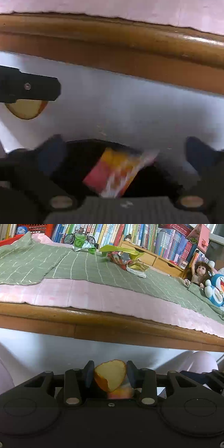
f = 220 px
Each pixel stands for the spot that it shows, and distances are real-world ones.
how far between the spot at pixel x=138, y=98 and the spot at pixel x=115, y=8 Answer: 11.6 centimeters
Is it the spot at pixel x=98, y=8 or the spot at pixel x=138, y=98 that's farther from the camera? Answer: the spot at pixel x=138, y=98
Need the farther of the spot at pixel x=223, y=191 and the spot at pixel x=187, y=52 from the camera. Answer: the spot at pixel x=187, y=52
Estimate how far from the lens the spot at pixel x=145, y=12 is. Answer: 17.4 centimeters
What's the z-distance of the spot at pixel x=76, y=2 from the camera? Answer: 19.8 centimeters
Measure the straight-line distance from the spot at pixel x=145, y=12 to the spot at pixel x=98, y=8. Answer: 4.3 centimeters
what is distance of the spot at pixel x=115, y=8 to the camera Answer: 18.2 centimeters
